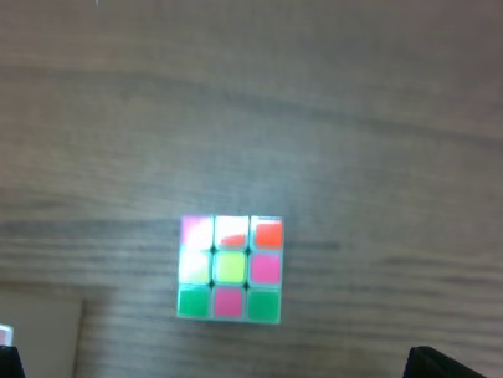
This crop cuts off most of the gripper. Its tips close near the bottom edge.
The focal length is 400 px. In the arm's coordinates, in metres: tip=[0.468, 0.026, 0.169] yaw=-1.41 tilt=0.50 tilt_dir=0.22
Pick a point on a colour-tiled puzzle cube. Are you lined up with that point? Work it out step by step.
Colour-tiled puzzle cube: pixel (230, 244)
Spot straight below the gripper: (215, 304)
Offset right in the picture ≈ 0.008 m
Offset up in the picture ≈ 0.032 m
Picture right, in the arm's axes = (cos(yaw), sin(yaw)) = (cos(-1.41), sin(-1.41)) = (0.160, -0.987)
Picture up, in the arm's axes = (-sin(yaw), cos(yaw)) = (0.987, 0.160)
Move = offset right · picture right + offset up · picture up = 0.008 · (0.160, -0.987) + 0.032 · (0.987, 0.160) = (0.033, -0.003) m
Goal = tip + move = (0.468, 0.026) + (0.033, -0.003) = (0.501, 0.023) m
Length of the move = √(0.033² + (-0.003)²) = 0.033 m
Lined up (within 0.02 m)? 0.033 ≥ 0.02, so no
